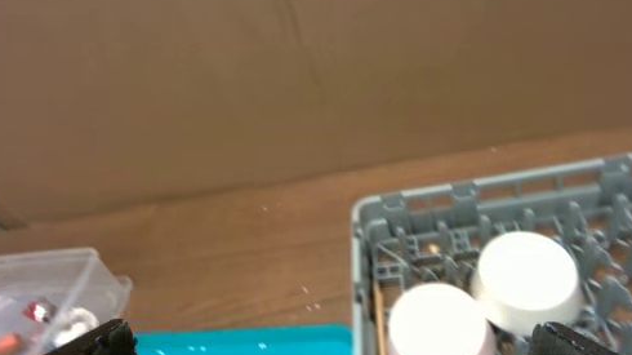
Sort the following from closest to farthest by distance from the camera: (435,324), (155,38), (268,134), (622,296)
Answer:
(435,324) → (622,296) → (155,38) → (268,134)

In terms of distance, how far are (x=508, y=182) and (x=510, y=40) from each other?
8.68 inches

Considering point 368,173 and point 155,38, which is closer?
point 155,38

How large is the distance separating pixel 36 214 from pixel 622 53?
3.848ft

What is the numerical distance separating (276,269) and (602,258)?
45.3 centimetres

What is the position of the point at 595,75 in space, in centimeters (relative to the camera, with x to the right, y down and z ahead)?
(42.9, -15.7, 62.5)

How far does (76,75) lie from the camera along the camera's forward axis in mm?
707

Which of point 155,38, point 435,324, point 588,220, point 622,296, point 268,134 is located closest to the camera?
point 435,324

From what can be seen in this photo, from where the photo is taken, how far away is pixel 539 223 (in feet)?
1.847

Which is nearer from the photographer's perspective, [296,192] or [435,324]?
[435,324]

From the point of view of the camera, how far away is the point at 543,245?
1.483 feet

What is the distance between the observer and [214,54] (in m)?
0.660

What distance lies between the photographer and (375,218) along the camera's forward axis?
0.590 m

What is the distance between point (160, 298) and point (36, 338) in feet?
0.723

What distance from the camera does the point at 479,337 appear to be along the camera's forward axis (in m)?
0.404

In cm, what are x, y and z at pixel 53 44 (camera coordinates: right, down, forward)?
(-41.0, -20.7, 67.3)

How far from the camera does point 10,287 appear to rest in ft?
2.564

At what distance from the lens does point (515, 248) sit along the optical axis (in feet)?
1.507

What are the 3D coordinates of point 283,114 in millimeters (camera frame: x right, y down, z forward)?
(-55, -108, 723)

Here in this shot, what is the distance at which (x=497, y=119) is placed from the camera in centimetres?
69.2

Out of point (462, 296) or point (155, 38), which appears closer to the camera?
point (462, 296)

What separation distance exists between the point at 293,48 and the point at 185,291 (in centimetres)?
42.5

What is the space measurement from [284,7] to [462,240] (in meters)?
0.416
